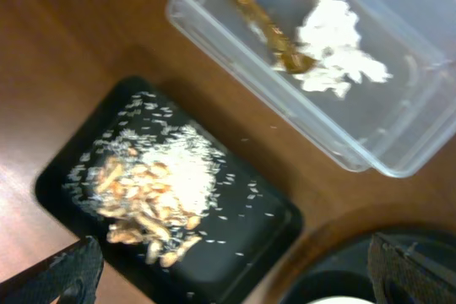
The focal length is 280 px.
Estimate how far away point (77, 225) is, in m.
0.325
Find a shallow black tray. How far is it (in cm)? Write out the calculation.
Location: (216, 275)
Endpoints: (79, 129), (258, 281)
Apparent size = sqrt((258 - 79)^2 + (281 - 129)^2) = 235 px
Real size ≈ 27.3 cm
Depth = focal length * real size / apparent size = 280 * 27.3 / 235 = 32.5 cm
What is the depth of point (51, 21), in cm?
35.1
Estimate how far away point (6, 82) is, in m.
0.349
